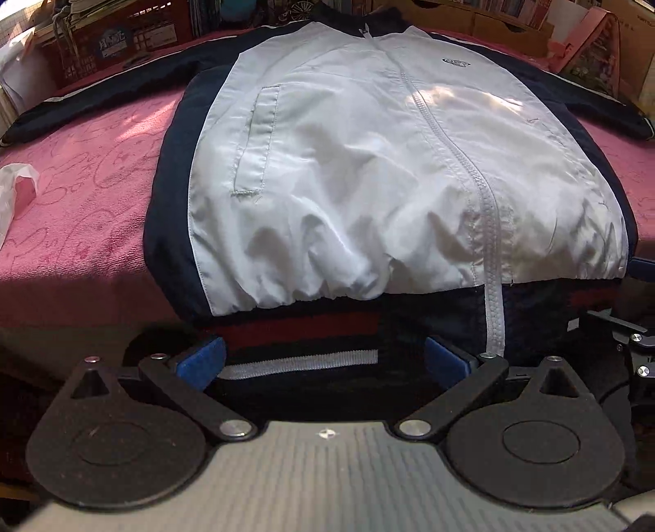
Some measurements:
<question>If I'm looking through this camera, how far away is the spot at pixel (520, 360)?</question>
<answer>6.4in.</answer>
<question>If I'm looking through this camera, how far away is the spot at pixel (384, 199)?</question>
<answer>6.4in.</answer>
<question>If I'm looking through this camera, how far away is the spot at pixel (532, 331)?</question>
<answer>6.4in.</answer>
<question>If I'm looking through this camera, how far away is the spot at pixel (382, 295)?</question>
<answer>6.0in.</answer>
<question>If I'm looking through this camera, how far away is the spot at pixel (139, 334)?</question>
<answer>6.7in.</answer>
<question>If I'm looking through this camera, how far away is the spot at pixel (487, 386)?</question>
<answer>2.8in.</answer>
